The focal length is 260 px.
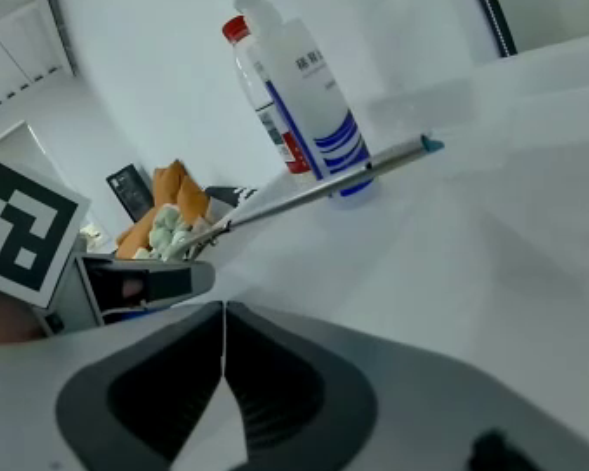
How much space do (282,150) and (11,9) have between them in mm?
2755

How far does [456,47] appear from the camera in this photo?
0.787 ft

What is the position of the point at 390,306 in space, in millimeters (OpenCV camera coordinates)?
(56, 42, 158)

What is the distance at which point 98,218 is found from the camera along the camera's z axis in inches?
123.33

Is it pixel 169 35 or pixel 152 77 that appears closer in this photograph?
pixel 169 35

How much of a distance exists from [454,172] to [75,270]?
283 mm

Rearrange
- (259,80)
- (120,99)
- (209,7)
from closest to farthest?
(259,80) → (209,7) → (120,99)

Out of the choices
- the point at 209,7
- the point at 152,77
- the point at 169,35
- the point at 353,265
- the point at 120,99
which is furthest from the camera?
the point at 120,99

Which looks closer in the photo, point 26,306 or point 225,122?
point 26,306

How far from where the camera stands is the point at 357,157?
24.4 centimetres

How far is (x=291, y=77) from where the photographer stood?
0.197 m

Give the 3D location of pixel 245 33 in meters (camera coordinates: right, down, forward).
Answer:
(-0.043, -0.216, 0.228)

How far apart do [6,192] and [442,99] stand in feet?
1.314

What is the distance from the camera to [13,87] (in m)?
1.818

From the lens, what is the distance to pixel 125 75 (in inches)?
43.51

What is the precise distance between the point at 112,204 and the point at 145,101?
2.743 meters

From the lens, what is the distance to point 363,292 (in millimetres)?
177

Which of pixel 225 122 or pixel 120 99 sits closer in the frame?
pixel 225 122

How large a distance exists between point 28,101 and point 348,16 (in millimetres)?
4396

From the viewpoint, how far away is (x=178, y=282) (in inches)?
7.32

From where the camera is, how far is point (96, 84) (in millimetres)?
1897

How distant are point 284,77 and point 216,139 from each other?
0.738 meters

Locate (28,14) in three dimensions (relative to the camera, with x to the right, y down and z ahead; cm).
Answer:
(-240.4, -199.3, 105.8)
